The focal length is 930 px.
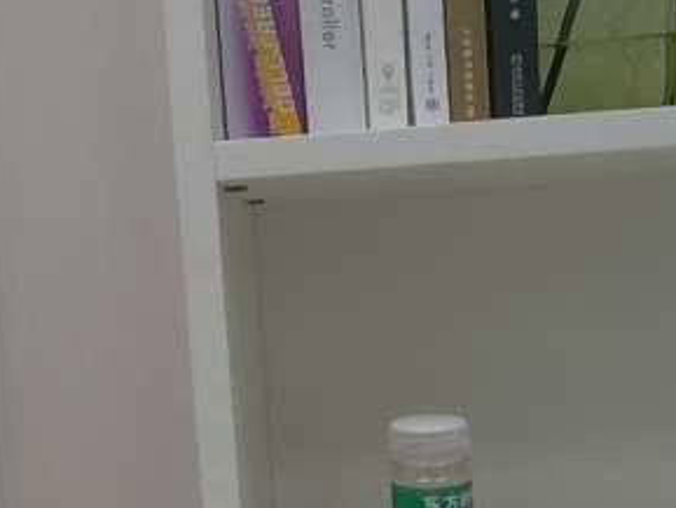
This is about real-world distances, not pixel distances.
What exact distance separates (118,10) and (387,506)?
412mm

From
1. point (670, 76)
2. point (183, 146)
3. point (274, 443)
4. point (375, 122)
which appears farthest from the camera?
point (274, 443)

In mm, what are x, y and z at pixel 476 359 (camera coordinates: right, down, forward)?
(99, 77, 673)

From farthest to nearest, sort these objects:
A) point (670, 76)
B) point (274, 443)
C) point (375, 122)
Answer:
1. point (274, 443)
2. point (670, 76)
3. point (375, 122)

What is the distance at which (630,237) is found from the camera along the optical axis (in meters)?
0.674

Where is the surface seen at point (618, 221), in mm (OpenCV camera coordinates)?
(196, -21, 674)

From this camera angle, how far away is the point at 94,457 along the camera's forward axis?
67.6 cm

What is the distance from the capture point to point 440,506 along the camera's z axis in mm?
447

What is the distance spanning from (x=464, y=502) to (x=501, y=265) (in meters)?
0.253

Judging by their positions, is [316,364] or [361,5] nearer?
[361,5]

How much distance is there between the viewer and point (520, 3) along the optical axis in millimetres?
483

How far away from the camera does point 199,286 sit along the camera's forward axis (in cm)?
42.6

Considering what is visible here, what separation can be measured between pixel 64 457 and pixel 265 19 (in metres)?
0.375

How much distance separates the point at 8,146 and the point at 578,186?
1.359ft

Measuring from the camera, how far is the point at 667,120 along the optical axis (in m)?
0.430

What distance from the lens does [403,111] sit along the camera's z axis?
48.2 cm

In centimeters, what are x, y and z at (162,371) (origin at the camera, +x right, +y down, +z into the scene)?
(-13.1, 8.8, 67.5)

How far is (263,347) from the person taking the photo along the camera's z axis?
2.172 ft

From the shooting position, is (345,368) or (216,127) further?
(345,368)

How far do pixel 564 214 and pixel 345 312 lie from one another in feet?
0.556

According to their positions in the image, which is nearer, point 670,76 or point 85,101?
point 670,76

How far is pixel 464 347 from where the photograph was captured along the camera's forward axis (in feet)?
2.207

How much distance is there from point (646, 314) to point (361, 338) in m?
0.203
